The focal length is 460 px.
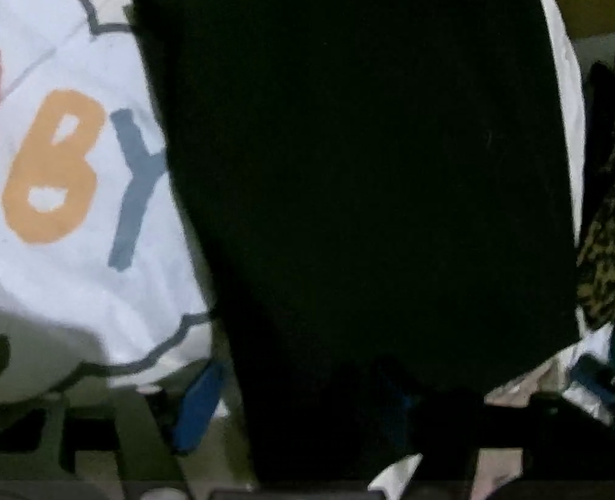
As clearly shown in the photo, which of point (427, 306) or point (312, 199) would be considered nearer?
point (312, 199)

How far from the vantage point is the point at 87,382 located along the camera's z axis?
11.9 centimetres

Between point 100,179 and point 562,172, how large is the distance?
34.8cm

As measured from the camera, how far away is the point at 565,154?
338 millimetres

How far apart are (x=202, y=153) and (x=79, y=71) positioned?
0.051 m

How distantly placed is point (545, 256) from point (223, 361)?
0.267m

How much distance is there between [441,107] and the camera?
0.228 m

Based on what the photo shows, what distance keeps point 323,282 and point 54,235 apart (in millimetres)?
101

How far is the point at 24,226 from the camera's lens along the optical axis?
0.111m

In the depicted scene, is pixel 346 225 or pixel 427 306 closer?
pixel 346 225

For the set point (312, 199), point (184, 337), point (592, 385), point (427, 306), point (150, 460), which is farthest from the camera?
point (592, 385)

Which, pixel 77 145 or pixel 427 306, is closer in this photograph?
pixel 77 145

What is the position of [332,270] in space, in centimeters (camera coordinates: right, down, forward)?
(1.0, 0.8, 18.0)

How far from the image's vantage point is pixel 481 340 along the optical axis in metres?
0.256

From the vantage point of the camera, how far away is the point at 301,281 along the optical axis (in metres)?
0.170

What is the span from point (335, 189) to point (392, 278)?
2.03 inches

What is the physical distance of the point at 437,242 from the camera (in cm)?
22.4

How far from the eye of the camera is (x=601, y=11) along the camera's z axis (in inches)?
16.54

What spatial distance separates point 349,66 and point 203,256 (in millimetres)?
104

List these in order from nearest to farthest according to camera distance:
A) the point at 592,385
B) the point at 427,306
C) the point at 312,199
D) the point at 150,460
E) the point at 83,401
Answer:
the point at 150,460
the point at 83,401
the point at 312,199
the point at 427,306
the point at 592,385

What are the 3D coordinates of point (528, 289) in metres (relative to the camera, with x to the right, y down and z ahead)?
(0.158, 0.027, 0.292)

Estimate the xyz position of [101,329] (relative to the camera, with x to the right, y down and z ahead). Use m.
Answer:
(-0.062, 0.024, 0.124)

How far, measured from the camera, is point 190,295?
146mm
